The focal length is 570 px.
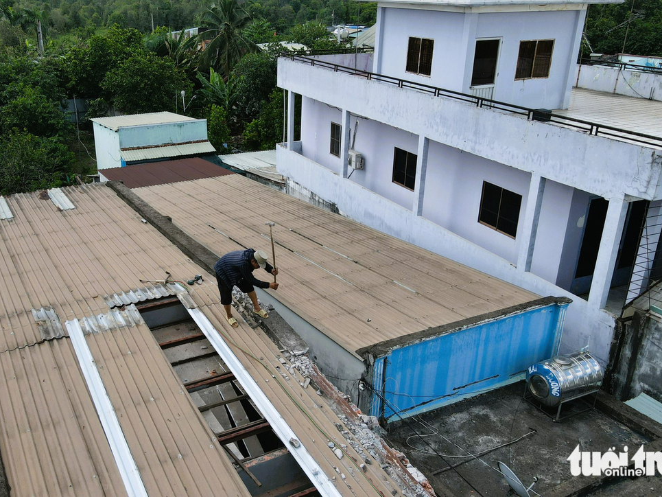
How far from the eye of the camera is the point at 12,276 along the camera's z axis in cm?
1006

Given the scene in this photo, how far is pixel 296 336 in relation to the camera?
842cm

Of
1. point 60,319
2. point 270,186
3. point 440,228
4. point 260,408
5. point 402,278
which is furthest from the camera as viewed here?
point 270,186

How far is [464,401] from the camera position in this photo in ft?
35.3

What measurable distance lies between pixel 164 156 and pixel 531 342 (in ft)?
61.3

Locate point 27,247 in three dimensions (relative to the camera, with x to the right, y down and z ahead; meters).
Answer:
(-6.07, -0.02, 11.38)

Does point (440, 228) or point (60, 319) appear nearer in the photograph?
point (60, 319)

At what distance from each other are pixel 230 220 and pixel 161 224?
3.04 m

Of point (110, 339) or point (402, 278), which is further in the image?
point (402, 278)

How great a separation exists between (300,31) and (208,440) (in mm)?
39817

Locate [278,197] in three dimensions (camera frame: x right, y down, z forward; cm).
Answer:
(-162, -157, 1763)

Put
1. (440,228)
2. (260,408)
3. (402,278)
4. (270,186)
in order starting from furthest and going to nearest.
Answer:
1. (270,186)
2. (440,228)
3. (402,278)
4. (260,408)

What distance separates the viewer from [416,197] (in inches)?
602

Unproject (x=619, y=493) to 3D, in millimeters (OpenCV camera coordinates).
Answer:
(4445, 3765, 8947)

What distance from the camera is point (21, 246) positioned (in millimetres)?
11427

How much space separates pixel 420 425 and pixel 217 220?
8.03m

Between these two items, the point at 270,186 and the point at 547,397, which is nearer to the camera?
the point at 547,397

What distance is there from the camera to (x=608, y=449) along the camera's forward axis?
31.8 feet

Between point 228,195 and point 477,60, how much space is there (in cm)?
811

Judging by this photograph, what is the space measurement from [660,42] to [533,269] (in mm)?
39931

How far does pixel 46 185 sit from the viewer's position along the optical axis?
1013 inches

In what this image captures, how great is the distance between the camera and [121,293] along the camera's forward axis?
9.39 m

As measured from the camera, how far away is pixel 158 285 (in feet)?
31.5
